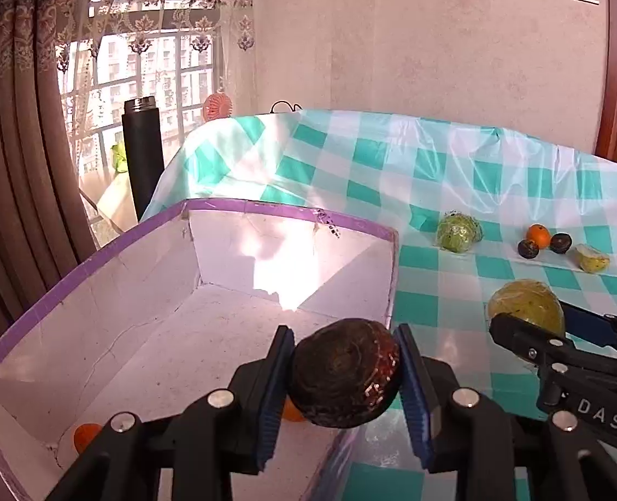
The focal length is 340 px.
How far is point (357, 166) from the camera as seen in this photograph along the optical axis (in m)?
0.58

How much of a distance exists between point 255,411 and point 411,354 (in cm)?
4.9

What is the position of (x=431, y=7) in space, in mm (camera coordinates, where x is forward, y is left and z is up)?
(821, -369, 784)

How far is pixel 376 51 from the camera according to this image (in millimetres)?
1022

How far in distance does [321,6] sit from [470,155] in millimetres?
706

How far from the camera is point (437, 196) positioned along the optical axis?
22.20 inches

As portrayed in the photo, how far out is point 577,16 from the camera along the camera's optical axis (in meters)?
0.53

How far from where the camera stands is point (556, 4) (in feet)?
1.83

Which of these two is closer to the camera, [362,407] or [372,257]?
[362,407]

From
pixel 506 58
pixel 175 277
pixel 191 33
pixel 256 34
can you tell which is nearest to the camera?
pixel 175 277

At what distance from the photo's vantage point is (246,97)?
3.901ft

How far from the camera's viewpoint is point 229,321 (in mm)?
362

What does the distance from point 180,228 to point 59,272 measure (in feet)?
1.85

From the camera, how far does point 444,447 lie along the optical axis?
0.06 metres

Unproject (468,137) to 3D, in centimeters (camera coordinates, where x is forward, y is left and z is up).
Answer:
(53.7, -28.6, 20.6)

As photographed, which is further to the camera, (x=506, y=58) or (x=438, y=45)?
(x=438, y=45)

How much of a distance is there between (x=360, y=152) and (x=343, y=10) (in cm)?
62.0

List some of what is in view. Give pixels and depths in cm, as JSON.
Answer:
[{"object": "dark brown round fruit", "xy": [345, 372], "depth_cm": 9.7}, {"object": "black cylinder", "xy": [143, 150], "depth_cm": 47.7}, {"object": "purple-rimmed white box", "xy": [74, 276], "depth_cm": 25.1}]
